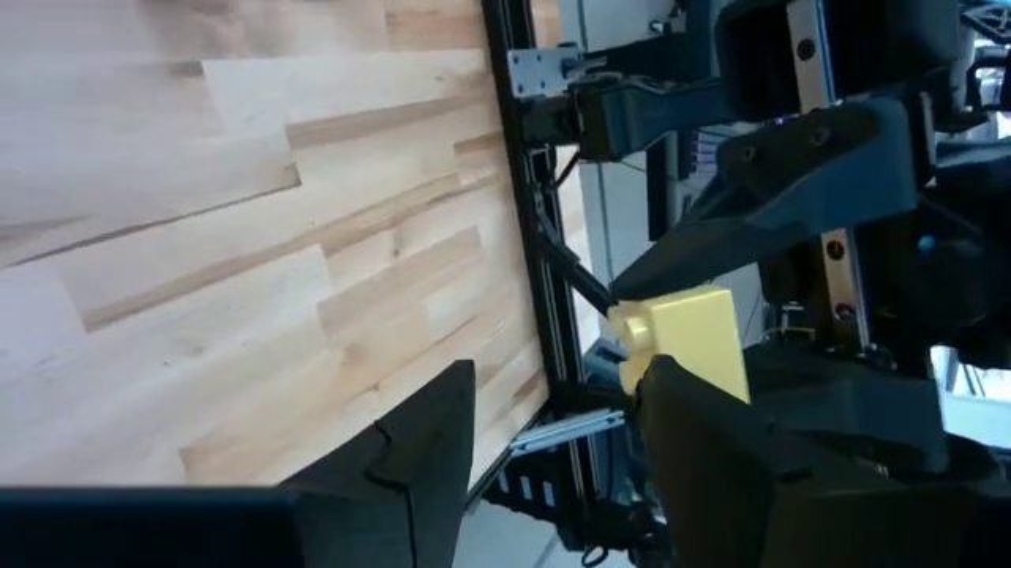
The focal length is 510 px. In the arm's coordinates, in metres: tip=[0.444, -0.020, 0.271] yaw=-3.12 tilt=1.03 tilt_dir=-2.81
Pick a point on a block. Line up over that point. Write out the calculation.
Block: at (683, 338)
Spot straight below the gripper: (67, 303)
Gap right in the image ~ 0.025 m
Gap up in the image ~ 0.006 m (measured parallel to the ground, though from here the point appears below the landing spot)
Image right, in the arm's axes = (cos(yaw), sin(yaw)) = (cos(-3.12), sin(-3.12)) = (-1.000, -0.022)
Image up, in the arm's axes = (-sin(yaw), cos(yaw)) = (0.022, -1.000)
Move = gap right * image right + gap up * image up = 0.025 * (-1.000, -0.022) + 0.006 * (0.022, -1.000) = (-0.025, -0.007) m
Goal = tip + move = (0.444, -0.020) + (-0.025, -0.007) = (0.419, -0.027) m
Distance to move = sqrt((-0.025)**2 + (-0.007)**2) = 0.026 m
Lined up before moving (within 0.02 m)? 0.026 >= 0.02, so no
